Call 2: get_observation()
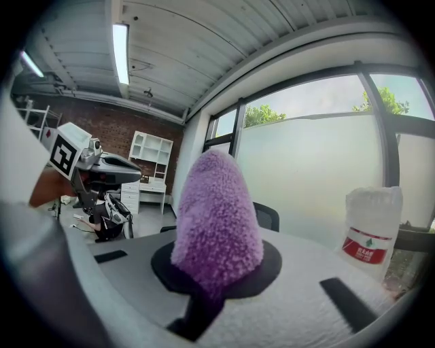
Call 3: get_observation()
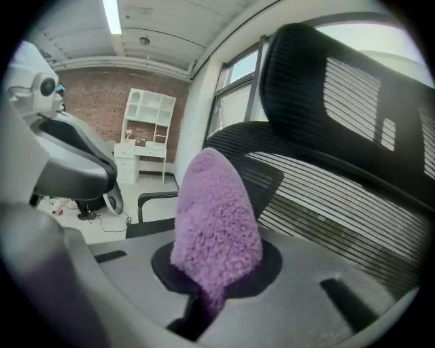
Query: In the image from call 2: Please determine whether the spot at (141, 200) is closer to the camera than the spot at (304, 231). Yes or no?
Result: No.
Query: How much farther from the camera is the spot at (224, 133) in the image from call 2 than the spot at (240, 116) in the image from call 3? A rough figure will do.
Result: 0.8 m.
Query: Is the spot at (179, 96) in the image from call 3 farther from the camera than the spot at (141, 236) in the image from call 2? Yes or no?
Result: Yes.
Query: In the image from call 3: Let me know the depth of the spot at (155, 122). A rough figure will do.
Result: 2.0 m.
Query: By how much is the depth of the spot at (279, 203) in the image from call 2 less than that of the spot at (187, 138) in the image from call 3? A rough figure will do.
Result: 0.9 m.
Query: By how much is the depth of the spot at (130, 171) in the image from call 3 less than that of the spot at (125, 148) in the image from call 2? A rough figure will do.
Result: 0.6 m.
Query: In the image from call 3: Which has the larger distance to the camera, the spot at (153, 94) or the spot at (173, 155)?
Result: The spot at (173, 155).
